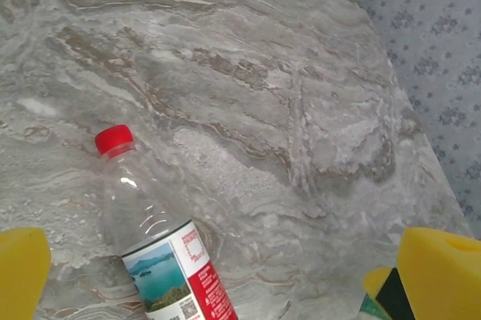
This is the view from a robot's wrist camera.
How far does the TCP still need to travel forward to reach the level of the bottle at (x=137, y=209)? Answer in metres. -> 0.165 metres more.
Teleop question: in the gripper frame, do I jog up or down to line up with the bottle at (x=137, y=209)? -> Shift down.
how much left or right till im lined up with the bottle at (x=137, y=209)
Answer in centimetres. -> It's 7.1 centimetres left.
